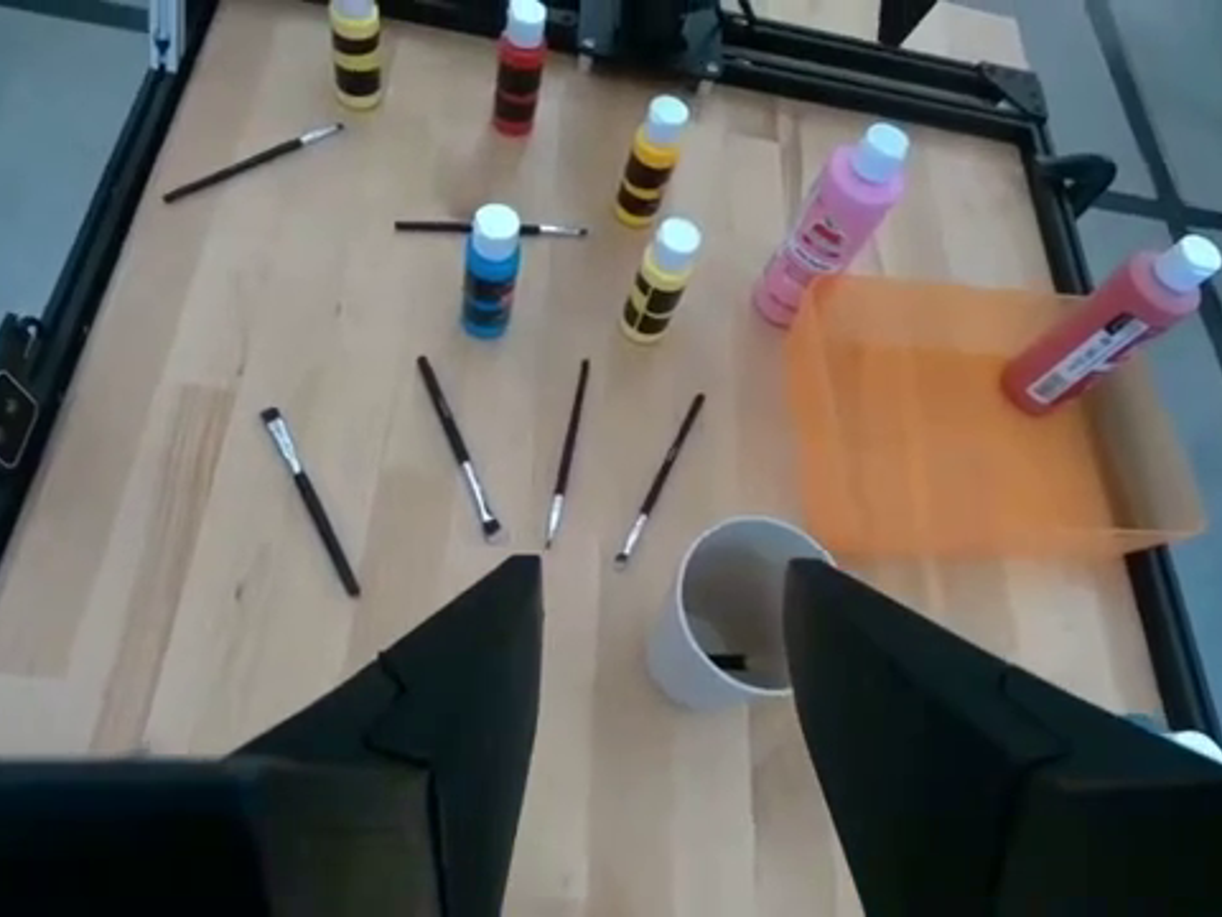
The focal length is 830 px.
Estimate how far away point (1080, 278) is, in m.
0.689
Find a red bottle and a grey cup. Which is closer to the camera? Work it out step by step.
Red bottle: at (1108, 319), depth ~ 54.1 cm
Grey cup: at (726, 612), depth ~ 48.1 cm
Comparison: 48.1 < 54.1
Answer: grey cup
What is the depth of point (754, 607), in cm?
46.0
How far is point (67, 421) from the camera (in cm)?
48.9
